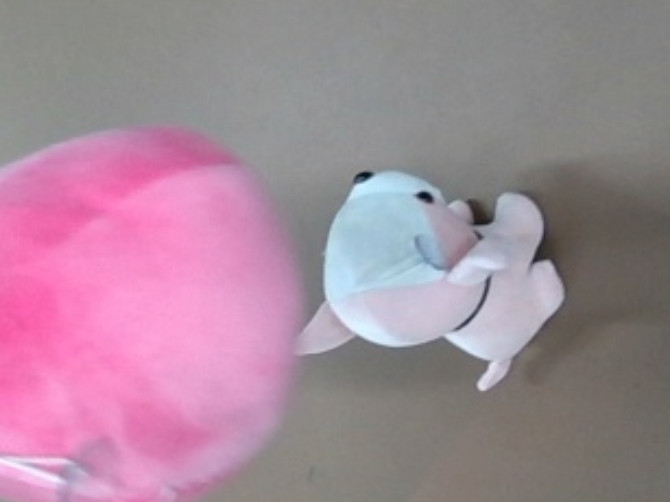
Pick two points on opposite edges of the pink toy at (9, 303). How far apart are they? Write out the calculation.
Real size ≈ 13.3 cm
Edges: (9, 166), (9, 498)
Apparent size = 498 - 166 = 332 px
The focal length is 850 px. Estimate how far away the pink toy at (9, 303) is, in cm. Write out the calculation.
Depth = focal length * real size / apparent size = 850 * 13.3 / 332 = 34.1 cm
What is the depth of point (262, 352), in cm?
35.6
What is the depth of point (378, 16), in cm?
67.3
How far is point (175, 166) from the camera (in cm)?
35.8
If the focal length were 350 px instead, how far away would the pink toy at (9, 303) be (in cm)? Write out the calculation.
Depth = focal length * real size / apparent size = 350 * 13.3 / 332 = 14.0 cm
